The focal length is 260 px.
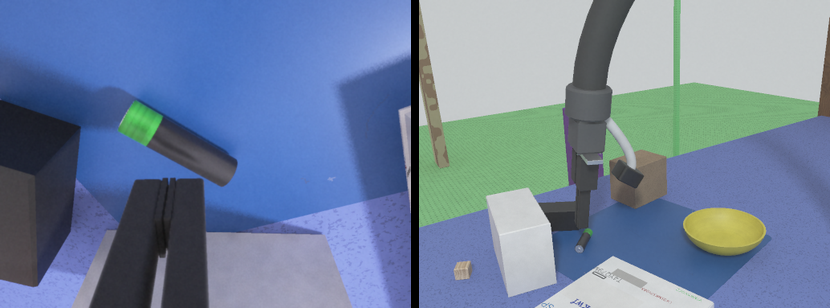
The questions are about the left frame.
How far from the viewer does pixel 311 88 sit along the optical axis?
99 mm

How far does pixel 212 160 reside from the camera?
10.6cm

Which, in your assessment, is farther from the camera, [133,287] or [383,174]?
[383,174]

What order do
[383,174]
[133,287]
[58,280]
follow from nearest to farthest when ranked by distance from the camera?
[133,287] < [383,174] < [58,280]

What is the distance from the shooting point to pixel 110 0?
0.09m

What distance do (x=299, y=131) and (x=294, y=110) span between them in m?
0.01

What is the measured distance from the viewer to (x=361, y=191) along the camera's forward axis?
12.7 cm

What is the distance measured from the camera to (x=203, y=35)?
0.298 ft

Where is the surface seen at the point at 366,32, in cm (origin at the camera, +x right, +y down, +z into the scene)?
(5.4, -4.1, 8.7)

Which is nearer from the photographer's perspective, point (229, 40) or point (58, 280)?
point (229, 40)

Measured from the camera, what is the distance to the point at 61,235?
0.462 ft

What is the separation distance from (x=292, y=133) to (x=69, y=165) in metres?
0.10

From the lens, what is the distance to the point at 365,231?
144 mm

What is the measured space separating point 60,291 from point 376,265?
230 mm

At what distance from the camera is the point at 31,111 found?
11.0 cm

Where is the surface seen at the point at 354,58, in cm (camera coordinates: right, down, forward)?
(5.3, -3.4, 9.2)

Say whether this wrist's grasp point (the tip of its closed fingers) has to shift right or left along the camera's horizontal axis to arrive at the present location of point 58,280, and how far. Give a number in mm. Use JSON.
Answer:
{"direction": "left", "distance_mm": 100}

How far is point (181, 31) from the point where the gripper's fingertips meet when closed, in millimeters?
57

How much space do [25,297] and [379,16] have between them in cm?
29.7

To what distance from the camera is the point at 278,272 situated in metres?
0.13

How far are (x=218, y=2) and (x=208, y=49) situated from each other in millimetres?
15

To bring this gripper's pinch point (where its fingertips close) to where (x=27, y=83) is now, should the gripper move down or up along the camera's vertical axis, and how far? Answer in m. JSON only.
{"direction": "up", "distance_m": 0.043}

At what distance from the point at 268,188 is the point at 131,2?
0.322 feet

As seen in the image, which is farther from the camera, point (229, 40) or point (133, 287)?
point (229, 40)

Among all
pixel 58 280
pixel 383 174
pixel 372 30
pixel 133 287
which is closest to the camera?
pixel 133 287

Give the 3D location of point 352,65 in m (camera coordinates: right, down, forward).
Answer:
(0.053, -0.032, 0.093)

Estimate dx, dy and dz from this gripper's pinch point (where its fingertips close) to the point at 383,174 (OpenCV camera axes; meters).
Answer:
(0.094, -0.005, 0.031)
